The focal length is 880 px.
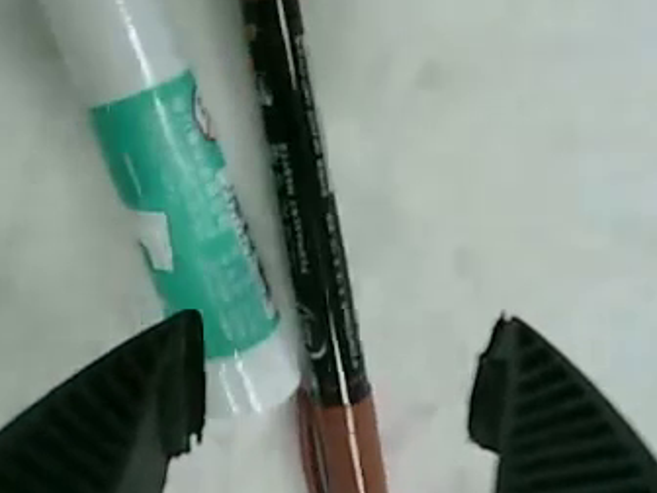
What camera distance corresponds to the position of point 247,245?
0.155 meters

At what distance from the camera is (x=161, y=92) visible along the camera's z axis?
0.464ft

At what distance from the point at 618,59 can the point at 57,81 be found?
10.1 centimetres

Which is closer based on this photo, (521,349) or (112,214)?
(521,349)

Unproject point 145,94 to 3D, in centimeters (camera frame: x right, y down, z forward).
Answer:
(-3.0, -2.5, 14.1)

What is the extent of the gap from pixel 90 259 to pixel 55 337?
0.018 metres

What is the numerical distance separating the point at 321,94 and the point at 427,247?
0.117 ft

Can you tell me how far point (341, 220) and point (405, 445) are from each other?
0.049m

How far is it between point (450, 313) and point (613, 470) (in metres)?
0.073

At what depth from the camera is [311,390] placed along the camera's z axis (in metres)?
0.171

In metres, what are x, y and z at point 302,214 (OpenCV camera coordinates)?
(-0.005, -0.006, 0.158)

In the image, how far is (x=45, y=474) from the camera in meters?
0.096

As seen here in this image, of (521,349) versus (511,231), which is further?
(511,231)

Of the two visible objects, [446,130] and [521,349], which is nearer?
[521,349]

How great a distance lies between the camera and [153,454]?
0.111 m

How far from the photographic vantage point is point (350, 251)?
6.64 inches

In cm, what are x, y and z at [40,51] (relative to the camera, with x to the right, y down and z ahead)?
(-5.1, -3.5, 15.2)

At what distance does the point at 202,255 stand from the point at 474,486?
0.079m

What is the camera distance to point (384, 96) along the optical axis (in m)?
0.161

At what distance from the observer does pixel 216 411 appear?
0.535 feet

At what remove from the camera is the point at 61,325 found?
168 millimetres
